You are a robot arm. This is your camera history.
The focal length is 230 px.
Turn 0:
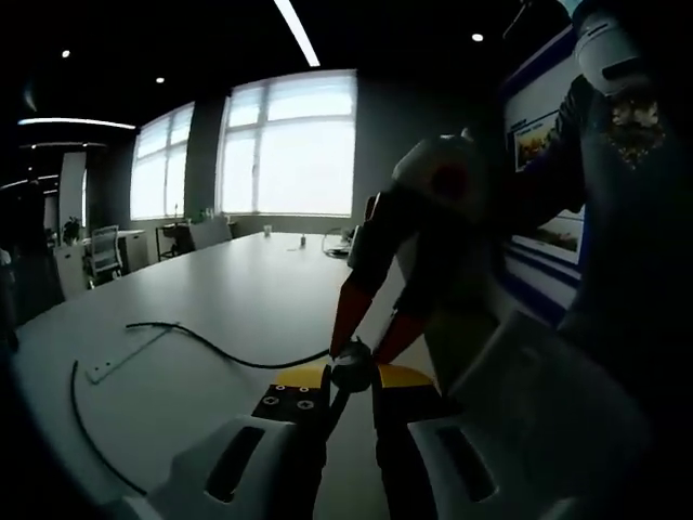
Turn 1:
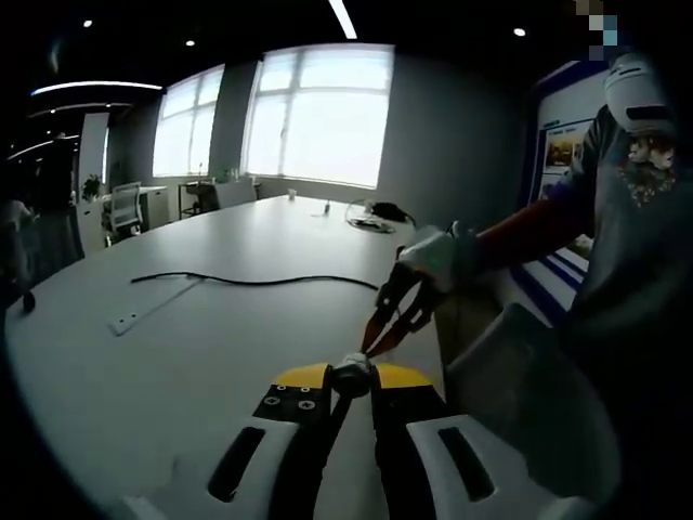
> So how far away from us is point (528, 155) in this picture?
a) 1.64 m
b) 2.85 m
a)
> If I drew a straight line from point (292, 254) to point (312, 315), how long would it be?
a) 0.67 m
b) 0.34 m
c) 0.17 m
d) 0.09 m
b)
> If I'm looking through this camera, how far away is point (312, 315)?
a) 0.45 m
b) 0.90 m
a)
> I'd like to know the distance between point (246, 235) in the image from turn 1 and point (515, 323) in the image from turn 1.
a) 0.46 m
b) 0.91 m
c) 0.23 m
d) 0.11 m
b)
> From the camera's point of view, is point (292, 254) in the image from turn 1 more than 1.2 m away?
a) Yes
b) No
b)
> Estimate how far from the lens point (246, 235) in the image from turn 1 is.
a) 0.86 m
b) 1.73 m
a)
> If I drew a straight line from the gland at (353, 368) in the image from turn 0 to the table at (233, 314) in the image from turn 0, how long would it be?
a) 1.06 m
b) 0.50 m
b)
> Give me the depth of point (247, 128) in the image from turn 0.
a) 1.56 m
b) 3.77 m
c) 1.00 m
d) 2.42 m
d)
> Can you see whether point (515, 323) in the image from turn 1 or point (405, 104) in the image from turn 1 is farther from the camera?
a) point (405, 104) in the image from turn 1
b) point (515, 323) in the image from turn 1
a)
